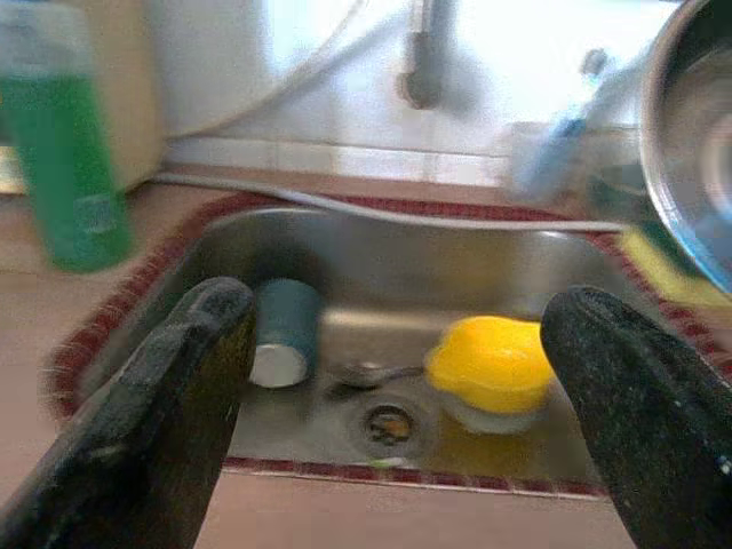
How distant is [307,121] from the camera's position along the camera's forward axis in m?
0.527

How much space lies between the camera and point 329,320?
1.760 feet

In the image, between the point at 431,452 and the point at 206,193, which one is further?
the point at 206,193

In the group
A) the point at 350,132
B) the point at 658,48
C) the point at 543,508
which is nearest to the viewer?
the point at 658,48

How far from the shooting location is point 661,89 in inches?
6.21

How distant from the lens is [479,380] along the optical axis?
0.416 meters

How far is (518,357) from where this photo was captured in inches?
17.55

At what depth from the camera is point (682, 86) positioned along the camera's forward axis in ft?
0.549

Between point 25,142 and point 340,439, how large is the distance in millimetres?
327

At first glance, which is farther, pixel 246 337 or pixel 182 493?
pixel 246 337

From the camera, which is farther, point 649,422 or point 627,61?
point 627,61

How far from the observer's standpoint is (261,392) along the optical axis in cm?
44.6

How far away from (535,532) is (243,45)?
0.502 meters

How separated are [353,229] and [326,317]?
0.371 ft

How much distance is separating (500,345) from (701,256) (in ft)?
1.029

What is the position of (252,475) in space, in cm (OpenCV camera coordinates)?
(-5.2, 8.9, 20.0)

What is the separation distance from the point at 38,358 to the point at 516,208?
1.437 ft

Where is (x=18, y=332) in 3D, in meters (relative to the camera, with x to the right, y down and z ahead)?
(-0.209, 0.037, 0.272)

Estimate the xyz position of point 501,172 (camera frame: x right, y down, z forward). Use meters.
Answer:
(0.145, -0.110, 0.515)

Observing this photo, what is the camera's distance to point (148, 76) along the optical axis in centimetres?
45.4

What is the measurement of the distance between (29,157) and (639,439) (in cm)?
35.4

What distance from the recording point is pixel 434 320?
539mm

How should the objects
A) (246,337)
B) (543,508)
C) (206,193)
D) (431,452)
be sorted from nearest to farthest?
(246,337) < (543,508) < (431,452) < (206,193)
